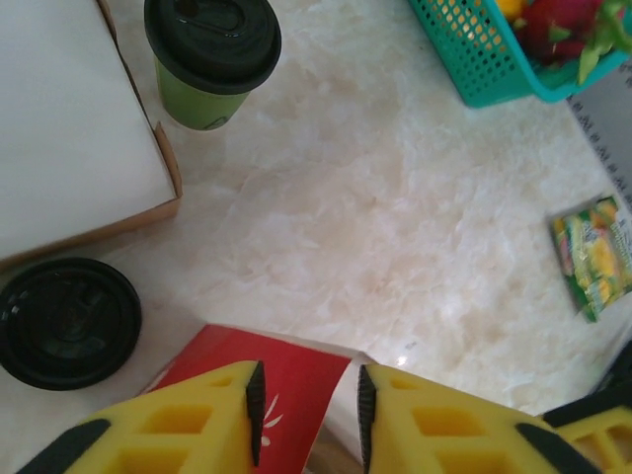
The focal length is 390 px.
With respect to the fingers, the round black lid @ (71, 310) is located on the left.
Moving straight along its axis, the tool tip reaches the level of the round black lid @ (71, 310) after 15 centimeters.
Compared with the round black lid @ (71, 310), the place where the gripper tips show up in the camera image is lower.
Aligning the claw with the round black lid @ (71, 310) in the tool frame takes 17 centimeters left and 9 centimeters down.
